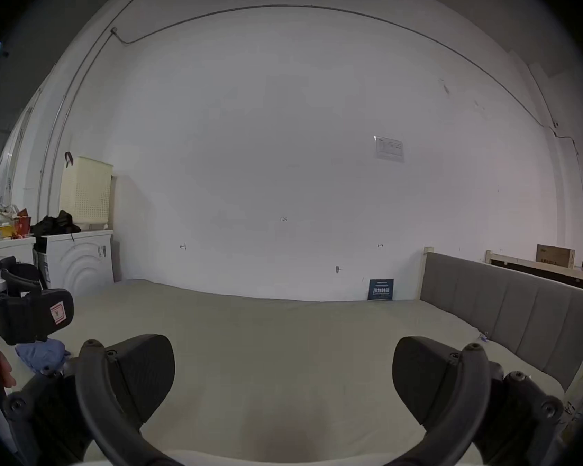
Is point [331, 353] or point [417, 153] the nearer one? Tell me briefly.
Point [331, 353] sits closer.
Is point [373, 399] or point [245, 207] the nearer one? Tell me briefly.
Point [373, 399] sits closer.
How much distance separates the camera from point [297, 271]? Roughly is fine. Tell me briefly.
114 cm from the camera.
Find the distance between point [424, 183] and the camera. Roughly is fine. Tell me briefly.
114 cm or so.
